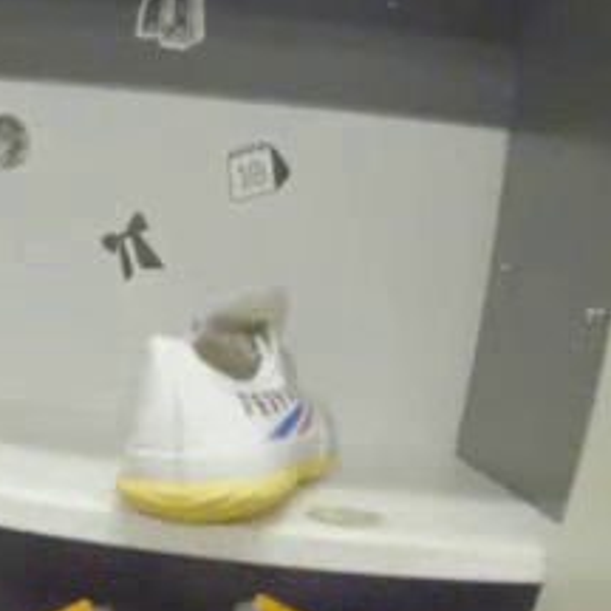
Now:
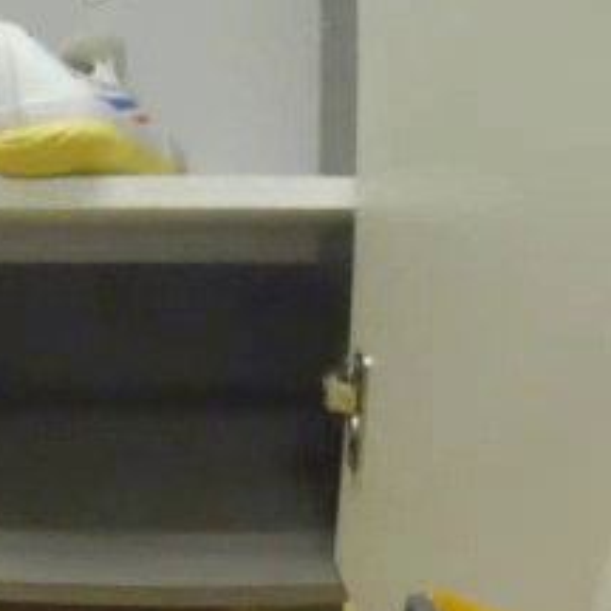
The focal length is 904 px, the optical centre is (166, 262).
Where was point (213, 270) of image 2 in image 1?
hidden
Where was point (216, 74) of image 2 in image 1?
[367, 297]
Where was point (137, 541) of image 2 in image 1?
out of view
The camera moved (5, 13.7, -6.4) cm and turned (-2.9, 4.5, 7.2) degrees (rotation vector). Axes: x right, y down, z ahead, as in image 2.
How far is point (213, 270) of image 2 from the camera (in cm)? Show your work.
Match in image 1: hidden, so can't triangulate
Depth ≈ 65.1 cm
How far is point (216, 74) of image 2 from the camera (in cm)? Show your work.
Match in image 1: (367, 297)
Lens distortion: too large to triangulate
Depth ≈ 65.5 cm
